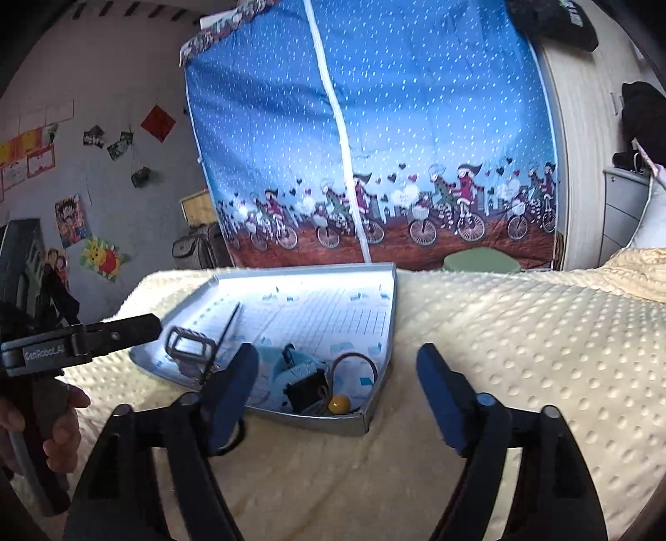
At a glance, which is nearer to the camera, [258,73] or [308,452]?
[308,452]

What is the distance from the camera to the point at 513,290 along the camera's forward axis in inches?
10.68

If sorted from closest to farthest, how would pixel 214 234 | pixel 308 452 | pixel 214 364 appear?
1. pixel 308 452
2. pixel 214 364
3. pixel 214 234

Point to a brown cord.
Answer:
(353, 353)

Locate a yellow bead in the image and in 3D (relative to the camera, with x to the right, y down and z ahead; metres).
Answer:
(339, 403), at (0.004, 0.094, 0.181)

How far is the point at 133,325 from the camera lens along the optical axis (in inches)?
4.78

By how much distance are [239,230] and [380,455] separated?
1.205 m

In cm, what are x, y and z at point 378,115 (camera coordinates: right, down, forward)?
(14.7, -54.9, 71.1)

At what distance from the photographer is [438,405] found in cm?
8.2

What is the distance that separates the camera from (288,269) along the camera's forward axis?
1.393 ft

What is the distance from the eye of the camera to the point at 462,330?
0.244 m

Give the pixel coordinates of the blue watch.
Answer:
(299, 375)

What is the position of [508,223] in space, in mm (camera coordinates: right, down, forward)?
(606, -201, 727)

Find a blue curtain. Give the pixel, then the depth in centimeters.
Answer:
[374,125], 73.4 centimeters

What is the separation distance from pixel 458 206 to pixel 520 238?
0.916 feet

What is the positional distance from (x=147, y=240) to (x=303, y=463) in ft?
7.877

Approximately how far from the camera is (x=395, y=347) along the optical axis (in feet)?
0.822

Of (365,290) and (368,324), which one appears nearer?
(368,324)

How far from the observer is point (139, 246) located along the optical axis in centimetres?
174.9

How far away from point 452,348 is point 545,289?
0.175m

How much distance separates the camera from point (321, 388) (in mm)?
200
